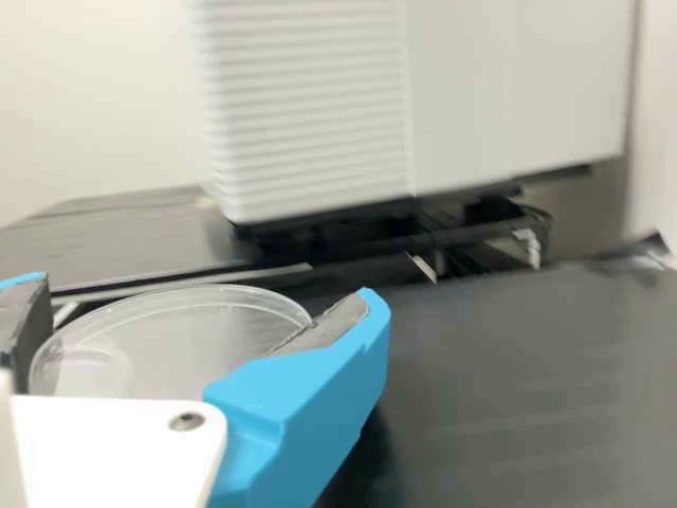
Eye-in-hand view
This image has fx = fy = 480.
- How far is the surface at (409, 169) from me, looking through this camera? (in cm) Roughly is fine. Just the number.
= 31
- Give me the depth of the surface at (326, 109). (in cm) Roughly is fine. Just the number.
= 29
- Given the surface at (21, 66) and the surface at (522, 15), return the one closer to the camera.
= surface at (522, 15)
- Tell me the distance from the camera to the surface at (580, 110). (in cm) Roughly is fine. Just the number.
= 32
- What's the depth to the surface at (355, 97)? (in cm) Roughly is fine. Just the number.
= 29
